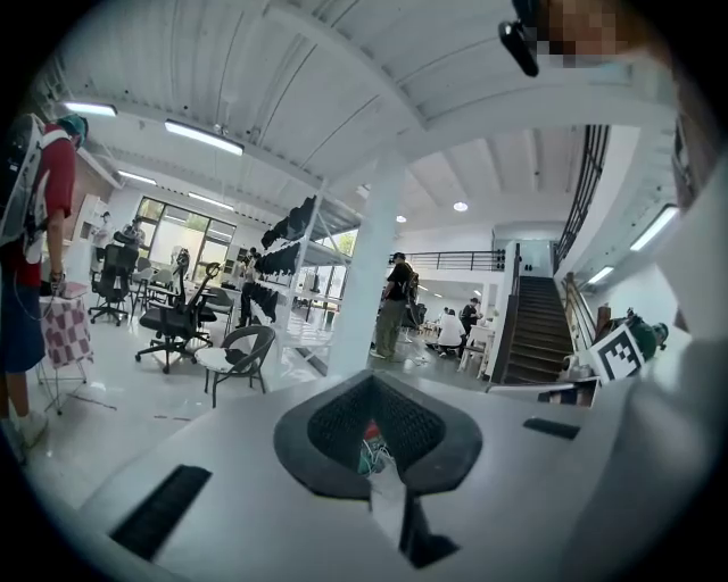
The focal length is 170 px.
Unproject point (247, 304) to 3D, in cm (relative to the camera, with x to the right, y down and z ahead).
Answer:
(-216.9, 26.9, 275.3)

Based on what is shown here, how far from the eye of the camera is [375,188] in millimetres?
1472

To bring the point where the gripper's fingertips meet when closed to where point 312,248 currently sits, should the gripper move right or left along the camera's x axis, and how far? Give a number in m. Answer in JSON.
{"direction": "left", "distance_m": 0.486}

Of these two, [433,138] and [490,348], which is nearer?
[433,138]

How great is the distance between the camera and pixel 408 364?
7.732ft

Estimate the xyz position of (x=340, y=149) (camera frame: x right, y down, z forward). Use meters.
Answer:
(-0.330, -1.766, 1.800)

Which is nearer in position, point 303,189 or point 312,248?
point 312,248

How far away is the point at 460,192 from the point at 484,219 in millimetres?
1508

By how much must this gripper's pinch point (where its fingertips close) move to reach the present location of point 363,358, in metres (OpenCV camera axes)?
(-0.037, 0.541, 1.298)

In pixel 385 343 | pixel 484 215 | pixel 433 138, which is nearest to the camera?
pixel 433 138

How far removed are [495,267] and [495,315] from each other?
4.236 metres

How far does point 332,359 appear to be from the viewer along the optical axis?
1389 millimetres

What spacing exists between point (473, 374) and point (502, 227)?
6.249 metres

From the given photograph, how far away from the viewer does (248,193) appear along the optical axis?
3.132 m

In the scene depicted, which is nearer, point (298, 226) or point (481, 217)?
point (298, 226)

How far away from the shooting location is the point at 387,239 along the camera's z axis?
1.456m

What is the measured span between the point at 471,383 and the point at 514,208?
21.896ft

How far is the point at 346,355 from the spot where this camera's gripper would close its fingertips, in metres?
1.290

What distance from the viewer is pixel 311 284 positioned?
597.0 cm

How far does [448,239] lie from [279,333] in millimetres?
7251

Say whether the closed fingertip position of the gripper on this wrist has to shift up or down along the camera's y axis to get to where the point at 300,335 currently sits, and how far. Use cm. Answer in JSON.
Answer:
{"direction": "down", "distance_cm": 38.4}

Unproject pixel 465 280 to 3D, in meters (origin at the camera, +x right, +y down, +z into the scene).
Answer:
(3.669, -0.340, 5.865)

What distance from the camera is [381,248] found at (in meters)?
1.425

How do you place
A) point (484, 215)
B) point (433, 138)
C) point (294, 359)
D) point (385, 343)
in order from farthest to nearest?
point (484, 215)
point (385, 343)
point (294, 359)
point (433, 138)

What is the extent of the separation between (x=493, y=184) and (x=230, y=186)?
8.165 m

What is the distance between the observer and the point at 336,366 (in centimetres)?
133.8

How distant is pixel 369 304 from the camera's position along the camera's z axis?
1.395 metres
